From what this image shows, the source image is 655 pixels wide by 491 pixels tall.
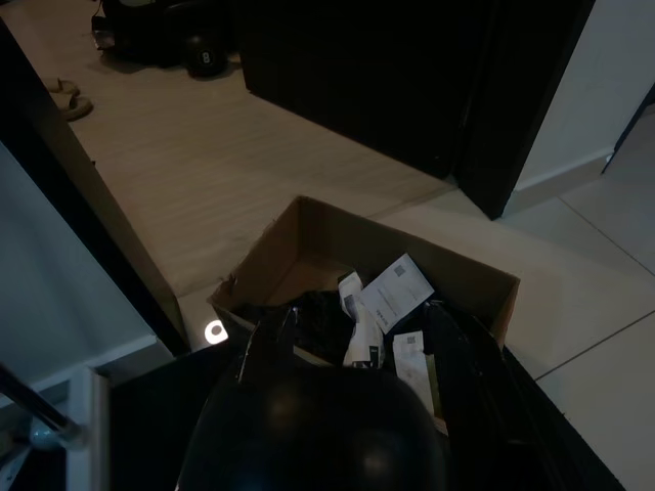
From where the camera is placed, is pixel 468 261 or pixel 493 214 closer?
pixel 468 261

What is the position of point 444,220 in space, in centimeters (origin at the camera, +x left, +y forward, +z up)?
(-26.9, 93.3, 5.8)

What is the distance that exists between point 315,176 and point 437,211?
1.013 ft

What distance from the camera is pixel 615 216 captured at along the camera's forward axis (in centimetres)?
92.7

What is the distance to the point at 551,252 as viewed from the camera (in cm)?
87.0

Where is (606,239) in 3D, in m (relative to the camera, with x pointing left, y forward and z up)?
(-0.608, 0.888, 0.015)

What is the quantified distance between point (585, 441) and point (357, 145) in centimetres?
80.6

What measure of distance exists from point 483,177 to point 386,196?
221 mm

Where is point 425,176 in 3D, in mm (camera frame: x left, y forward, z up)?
(-248, 1027, 173)

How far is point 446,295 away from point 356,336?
0.649 feet

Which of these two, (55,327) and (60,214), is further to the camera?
(55,327)

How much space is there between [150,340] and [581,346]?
738 mm

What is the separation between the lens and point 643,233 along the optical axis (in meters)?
0.894

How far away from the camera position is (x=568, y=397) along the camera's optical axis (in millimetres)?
672

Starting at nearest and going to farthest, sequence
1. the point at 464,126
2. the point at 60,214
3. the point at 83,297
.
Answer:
the point at 60,214
the point at 83,297
the point at 464,126

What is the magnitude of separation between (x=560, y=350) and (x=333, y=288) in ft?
1.369

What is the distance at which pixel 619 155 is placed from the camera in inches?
41.54

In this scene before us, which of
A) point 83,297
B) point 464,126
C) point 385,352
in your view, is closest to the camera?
point 83,297

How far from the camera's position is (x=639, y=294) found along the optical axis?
802 mm

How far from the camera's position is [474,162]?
3.034 ft

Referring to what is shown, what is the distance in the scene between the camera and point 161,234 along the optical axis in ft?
3.044

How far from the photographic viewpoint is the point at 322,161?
107.5cm

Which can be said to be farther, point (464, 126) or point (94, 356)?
point (464, 126)
